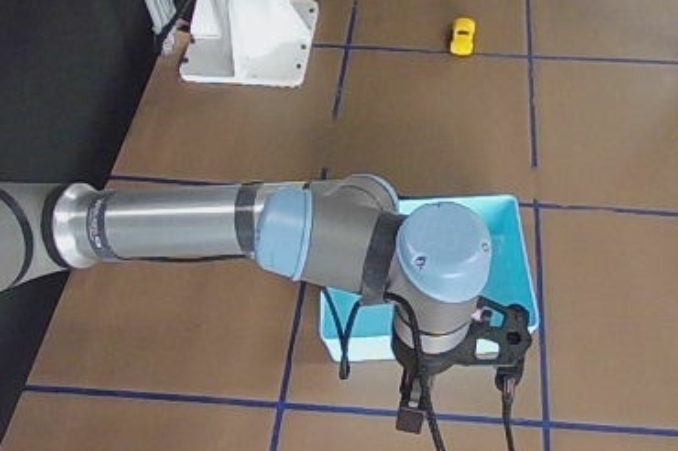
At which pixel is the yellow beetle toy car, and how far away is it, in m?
(464, 28), 1.464 m
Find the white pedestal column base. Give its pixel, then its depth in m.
(244, 24), 1.371 m
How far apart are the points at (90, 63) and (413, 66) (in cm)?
65.8
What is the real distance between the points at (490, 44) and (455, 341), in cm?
100.9
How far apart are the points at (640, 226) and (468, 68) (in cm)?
49.5
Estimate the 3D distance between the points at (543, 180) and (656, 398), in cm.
43.7
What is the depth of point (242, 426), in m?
1.006
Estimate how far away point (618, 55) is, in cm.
146.6
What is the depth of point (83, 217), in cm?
71.2
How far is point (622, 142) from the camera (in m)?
1.329
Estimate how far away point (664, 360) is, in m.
1.064
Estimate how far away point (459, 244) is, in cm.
52.3
